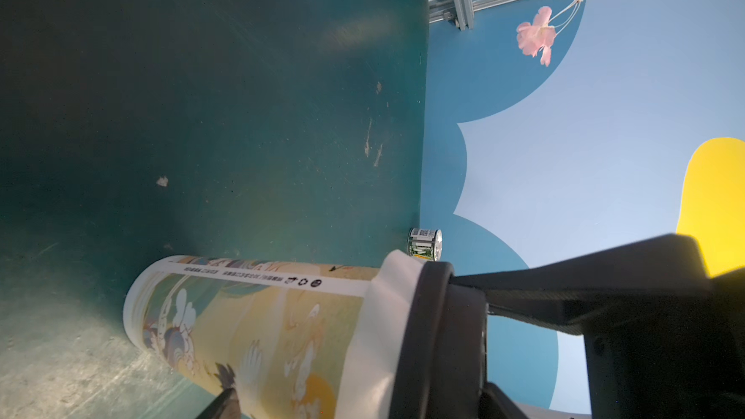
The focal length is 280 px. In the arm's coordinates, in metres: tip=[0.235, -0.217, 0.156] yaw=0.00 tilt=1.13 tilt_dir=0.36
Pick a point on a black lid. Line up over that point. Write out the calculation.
Black lid: at (432, 350)
Going straight down, the gripper lands at: (158, 306)
Error right in the picture ≈ -0.002 m
Error up in the picture ≈ 0.017 m (measured parallel to the ground, though from here the point appears below the landing spot)
Picture right, in the arm's axes = (cos(yaw), sin(yaw)) = (cos(0.00), sin(0.00)) = (1.000, 0.000)
Picture up, in the arm's axes = (-sin(yaw), cos(yaw)) = (0.000, 1.000)
Move = error right × picture right + error up × picture up = -0.002 × (1.000, 0.000) + 0.017 × (0.000, 1.000) = (-0.002, 0.017) m
New position = tip + move = (0.235, -0.217) + (-0.002, 0.017) = (0.233, -0.200) m
Length of the move = √((-0.002)² + 0.017²) = 0.017 m
Already lined up (within 0.02 m)? 0.017 < 0.02, so yes
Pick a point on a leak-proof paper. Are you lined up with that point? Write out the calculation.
Leak-proof paper: at (379, 350)
Going straight down, the gripper lands at: (158, 306)
Error right in the picture ≈ -0.007 m (measured parallel to the ground, though from here the point appears right of the landing spot)
Error up in the picture ≈ 0.016 m (measured parallel to the ground, though from here the point appears below the landing spot)
Picture right, in the arm's axes = (cos(yaw), sin(yaw)) = (cos(0.00), sin(0.00)) = (1.000, 0.000)
Picture up, in the arm's axes = (-sin(yaw), cos(yaw)) = (0.000, 1.000)
Move = error right × picture right + error up × picture up = -0.007 × (1.000, 0.000) + 0.016 × (0.000, 1.000) = (-0.007, 0.016) m
New position = tip + move = (0.235, -0.217) + (-0.007, 0.016) = (0.228, -0.201) m
Length of the move = √((-0.007)² + 0.016²) = 0.017 m
Lined up (within 0.02 m)? 0.017 < 0.02, so yes
